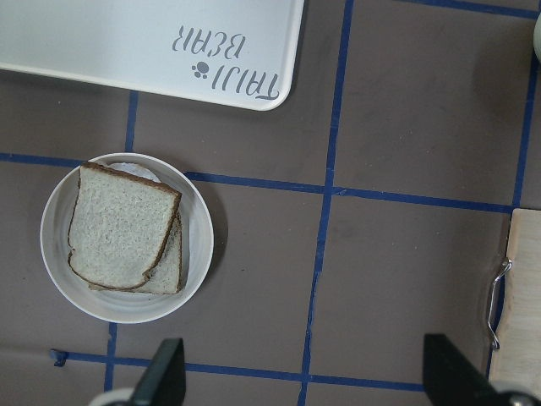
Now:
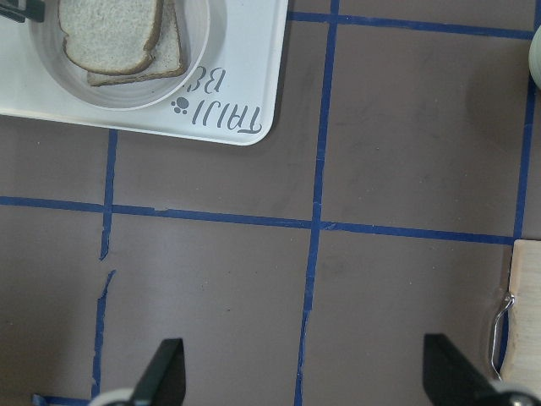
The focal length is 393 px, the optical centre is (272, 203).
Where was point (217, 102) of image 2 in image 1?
[237, 68]
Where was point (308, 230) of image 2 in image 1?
[321, 195]
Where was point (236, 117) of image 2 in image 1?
[254, 84]
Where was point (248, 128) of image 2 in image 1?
[265, 94]
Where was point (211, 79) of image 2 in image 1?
[231, 45]
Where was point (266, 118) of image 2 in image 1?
[284, 85]
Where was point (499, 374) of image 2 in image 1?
[494, 333]
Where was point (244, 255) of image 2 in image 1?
[259, 217]
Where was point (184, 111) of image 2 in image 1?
[204, 75]
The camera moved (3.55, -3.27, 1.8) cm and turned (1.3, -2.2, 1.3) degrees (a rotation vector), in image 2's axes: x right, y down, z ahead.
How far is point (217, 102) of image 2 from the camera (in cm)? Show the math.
In image 1: (237, 68)
Lens distortion: small
Without the rotation = (237, 68) rotated by (-1.3, 2.2, -1.3) degrees = (249, 79)
Shift in x = 249 - 217 = 32 px
Pixels from centre = 249 - 272 = -23 px
Depth = (focal length * move right - pixels from centre * move ahead) / shift = (393 * 3.55 - (-23) * 1.8) / 32 = (1395.15 - (-41.4)) / 32 = 1436.55 / 32 = 44.9 cm
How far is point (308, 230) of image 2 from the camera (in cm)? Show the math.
In image 1: (321, 195)
Lens distortion: small
Without the rotation = (321, 195) rotated by (-1.3, 2.2, -1.3) degrees = (336, 203)
Shift in x = 336 - 308 = 28 px
Pixels from centre = 336 - 272 = 64 px
Depth = (focal length * move right - pixels from centre * move ahead) / shift = (393 * 3.55 - 64 * 1.8) / 28 = (1395.15 - 115.2) / 28 = 1279.95 / 28 = 45.7 cm
